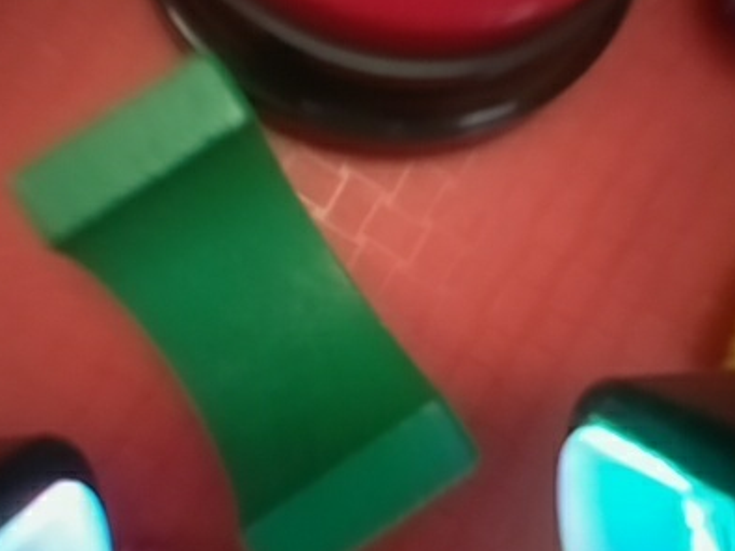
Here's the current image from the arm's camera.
what depth is the point at (x=315, y=373) at
A rough figure will do. Write numbers in words.
Three inches.
Any idea how far the point at (x=356, y=226) is from the point at (x=315, y=373)? A rough figure will do. Write numbers in words.
One inch.
How far are the point at (x=369, y=162) and the point at (x=23, y=161) from each other? A rough figure will do. Write numbers in words.
Two inches.
How much distance separates the camera from the point at (x=23, y=161)? A rough figure will do. Write numbers in words.
Four inches.
